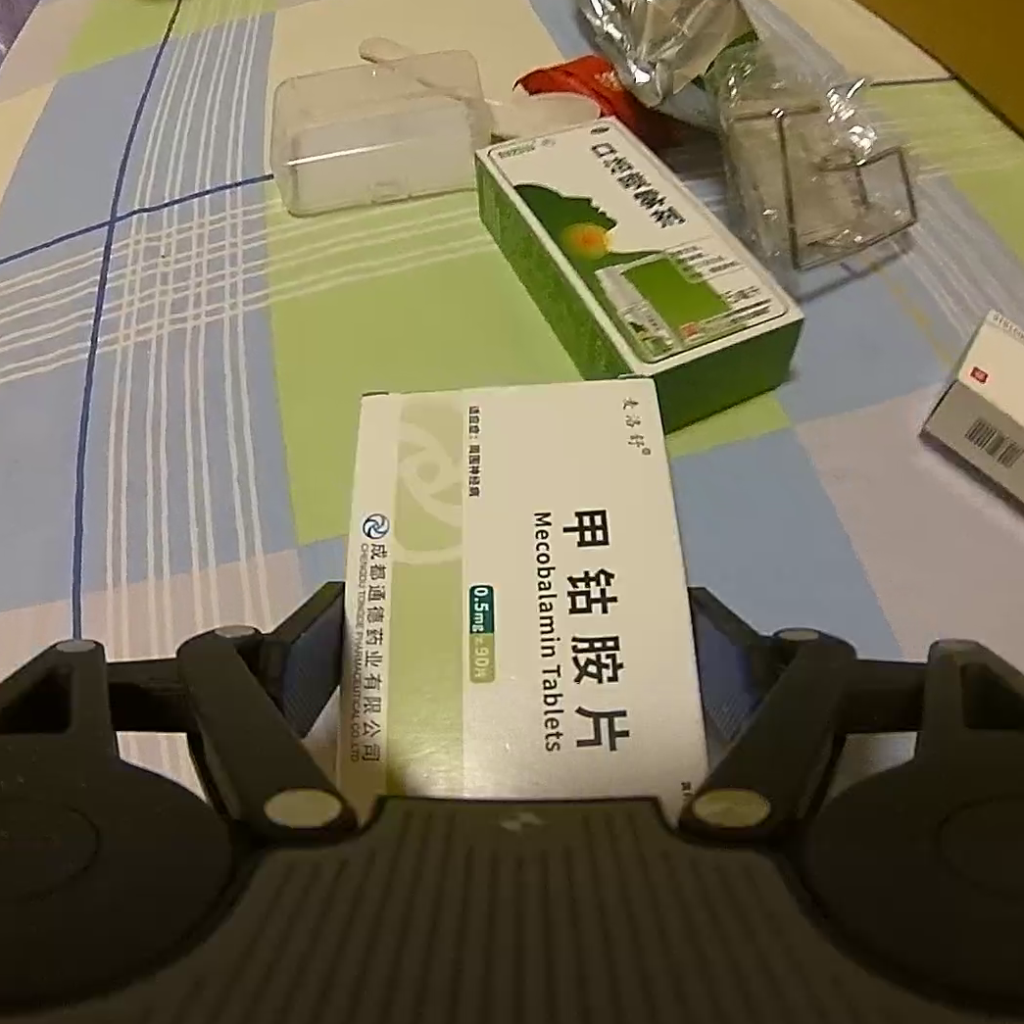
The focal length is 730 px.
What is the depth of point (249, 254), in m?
0.259
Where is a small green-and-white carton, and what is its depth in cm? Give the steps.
Pixel: (518, 606)
Edge pixels: (346, 594), (687, 596)
Size in pixels = √((687 − 346)² + (596 − 594)²) = 341 px
True size ≈ 6.9 cm
Distance = focal length × true size ÷ size in pixels = 730 × 6.9 ÷ 341 = 14.8 cm
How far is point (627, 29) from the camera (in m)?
0.294
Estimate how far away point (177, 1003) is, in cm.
3.5
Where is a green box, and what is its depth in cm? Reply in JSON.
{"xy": [638, 278], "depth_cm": 20.4}
